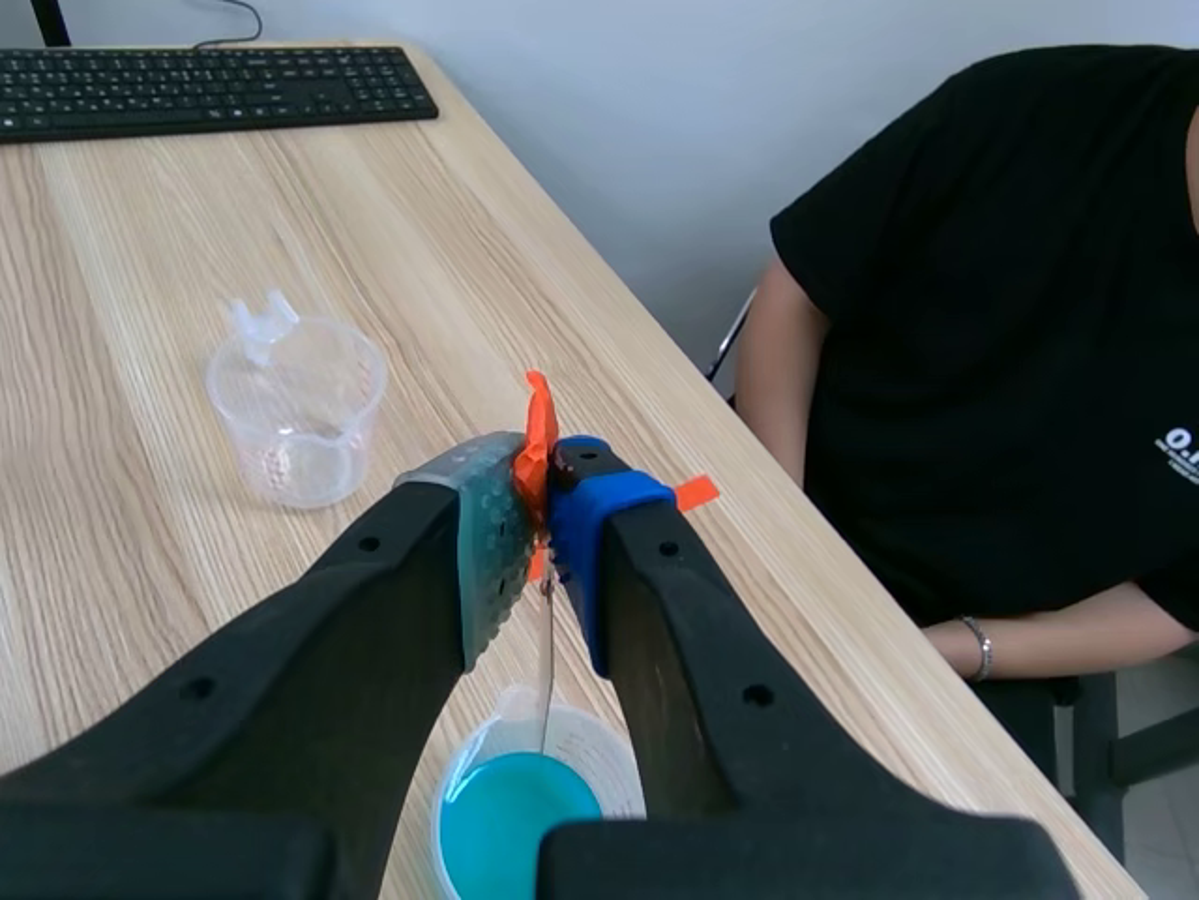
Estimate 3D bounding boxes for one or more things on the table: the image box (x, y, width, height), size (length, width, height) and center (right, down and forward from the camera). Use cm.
1. clear plastic cup: [206, 291, 180, 217]; [10.0, 9.2, 8.7]; [-17.7, -2.0, 44.4] cm

